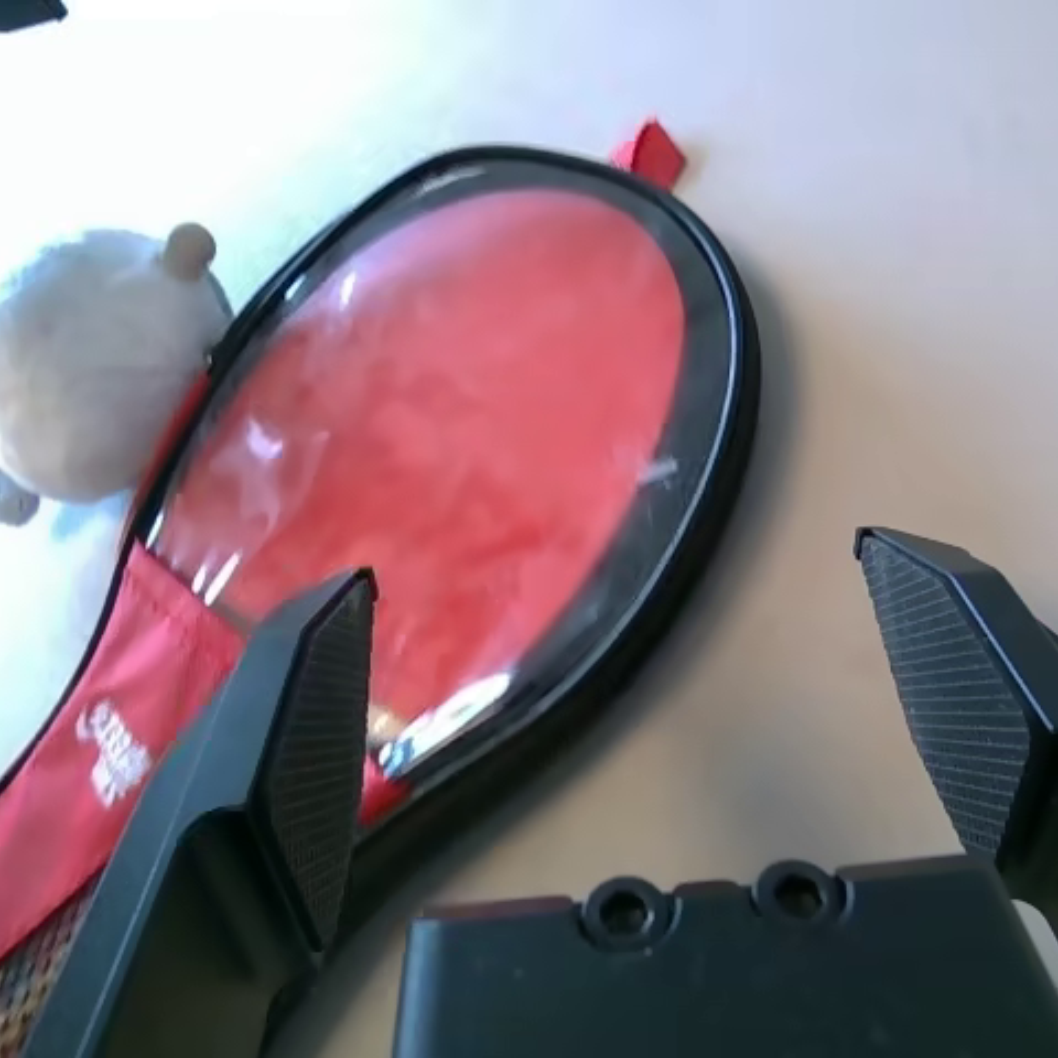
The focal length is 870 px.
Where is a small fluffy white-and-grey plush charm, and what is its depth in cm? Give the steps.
Position in the image: (102, 329)
Edge pixels: (62, 241), (134, 484)
Span in the image = √((134 − 62)² + (484 − 241)²) = 253 px
Real span ≈ 7.8 cm
Distance = focal length × real span / span in the image = 870 × 7.8 / 253 = 26.8 cm
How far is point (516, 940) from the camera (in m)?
0.061
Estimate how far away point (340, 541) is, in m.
0.226
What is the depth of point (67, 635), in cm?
27.1
